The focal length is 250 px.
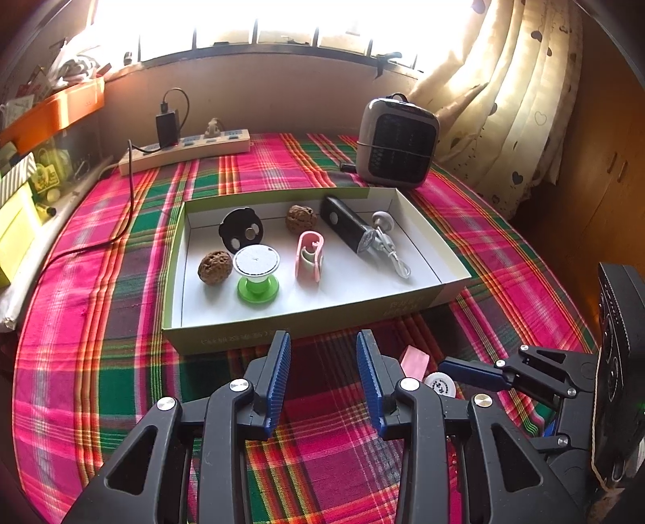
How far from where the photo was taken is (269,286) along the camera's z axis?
0.636 feet

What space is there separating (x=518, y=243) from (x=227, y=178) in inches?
19.15

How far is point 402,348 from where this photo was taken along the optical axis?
0.594ft

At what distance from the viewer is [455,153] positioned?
55.8cm

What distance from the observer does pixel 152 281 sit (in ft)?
0.61

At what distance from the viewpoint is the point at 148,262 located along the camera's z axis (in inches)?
7.91

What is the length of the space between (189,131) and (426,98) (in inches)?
23.27

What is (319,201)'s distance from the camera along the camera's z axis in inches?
10.39

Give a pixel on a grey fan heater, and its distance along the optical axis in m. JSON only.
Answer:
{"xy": [397, 145], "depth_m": 0.309}

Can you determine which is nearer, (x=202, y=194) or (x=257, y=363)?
(x=257, y=363)

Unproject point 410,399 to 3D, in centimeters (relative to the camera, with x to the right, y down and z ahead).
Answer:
(2.9, 4.1, 7.1)

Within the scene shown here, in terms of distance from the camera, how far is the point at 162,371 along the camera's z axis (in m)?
0.14

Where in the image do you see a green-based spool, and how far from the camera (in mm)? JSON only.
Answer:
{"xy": [256, 271], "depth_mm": 168}

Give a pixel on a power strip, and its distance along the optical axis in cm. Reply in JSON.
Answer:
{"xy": [186, 151], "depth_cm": 34.8}

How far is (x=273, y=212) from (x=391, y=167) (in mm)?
193

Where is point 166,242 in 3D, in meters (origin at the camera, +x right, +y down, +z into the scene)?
(-0.163, -0.034, 0.222)

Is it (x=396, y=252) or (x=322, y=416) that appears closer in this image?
(x=322, y=416)

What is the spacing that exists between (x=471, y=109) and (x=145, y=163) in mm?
796

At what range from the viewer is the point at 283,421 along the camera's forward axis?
135 mm

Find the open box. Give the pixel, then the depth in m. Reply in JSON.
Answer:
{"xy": [302, 322], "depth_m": 0.156}

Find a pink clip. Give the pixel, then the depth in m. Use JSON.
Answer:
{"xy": [309, 256], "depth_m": 0.216}

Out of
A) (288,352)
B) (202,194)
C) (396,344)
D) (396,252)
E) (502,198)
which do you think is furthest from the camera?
(502,198)
